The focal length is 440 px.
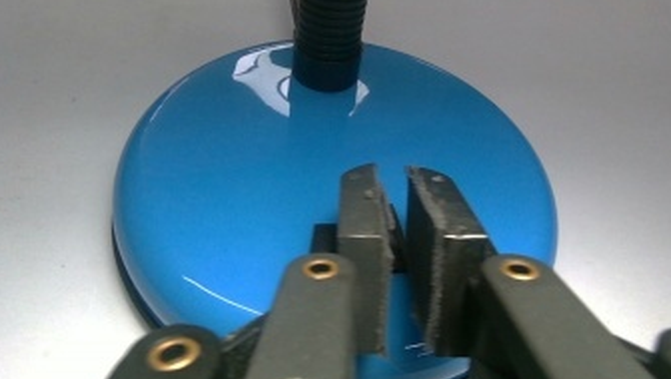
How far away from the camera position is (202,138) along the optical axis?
13.3 cm

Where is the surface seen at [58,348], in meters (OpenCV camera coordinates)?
(-0.071, 0.041, 0.111)

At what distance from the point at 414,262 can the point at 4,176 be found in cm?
13.9

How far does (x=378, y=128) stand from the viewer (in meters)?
0.144

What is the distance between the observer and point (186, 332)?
58 millimetres

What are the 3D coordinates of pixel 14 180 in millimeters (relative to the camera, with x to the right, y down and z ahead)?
(-106, -3, 145)

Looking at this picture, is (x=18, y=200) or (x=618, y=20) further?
(x=618, y=20)

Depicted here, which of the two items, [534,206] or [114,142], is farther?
[114,142]

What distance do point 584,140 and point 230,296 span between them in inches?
6.65

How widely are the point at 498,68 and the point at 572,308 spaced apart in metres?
0.187

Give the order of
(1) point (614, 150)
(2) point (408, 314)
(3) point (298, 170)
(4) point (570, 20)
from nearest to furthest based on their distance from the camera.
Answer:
(2) point (408, 314) < (3) point (298, 170) < (1) point (614, 150) < (4) point (570, 20)

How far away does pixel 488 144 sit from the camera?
0.479 ft

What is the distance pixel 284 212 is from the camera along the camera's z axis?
11.8 centimetres

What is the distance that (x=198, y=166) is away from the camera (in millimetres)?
126

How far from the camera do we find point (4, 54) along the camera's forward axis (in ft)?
0.616

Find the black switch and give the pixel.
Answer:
(324, 238)

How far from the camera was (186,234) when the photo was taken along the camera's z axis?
0.111 meters

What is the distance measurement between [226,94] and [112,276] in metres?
0.067
